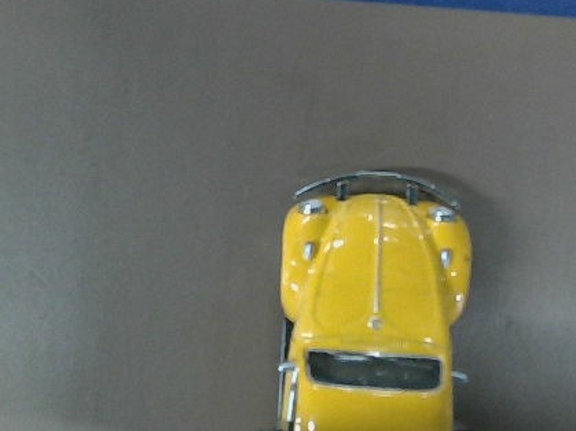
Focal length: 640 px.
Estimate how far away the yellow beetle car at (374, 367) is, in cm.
14.9
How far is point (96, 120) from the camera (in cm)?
18.1
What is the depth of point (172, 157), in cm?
18.2
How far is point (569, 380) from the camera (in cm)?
18.4
